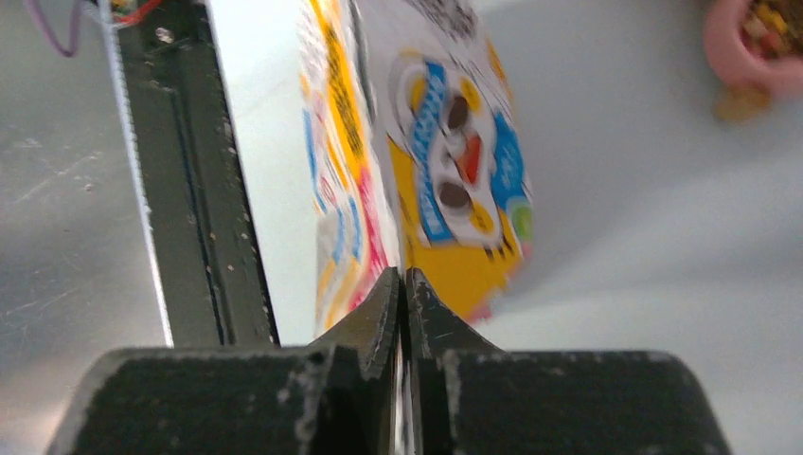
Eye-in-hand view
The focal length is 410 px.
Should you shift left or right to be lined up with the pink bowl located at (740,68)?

Right.

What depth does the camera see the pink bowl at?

33.8 centimeters.

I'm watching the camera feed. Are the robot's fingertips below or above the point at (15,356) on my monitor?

Above.

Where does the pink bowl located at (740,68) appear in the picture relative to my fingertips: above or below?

Above.

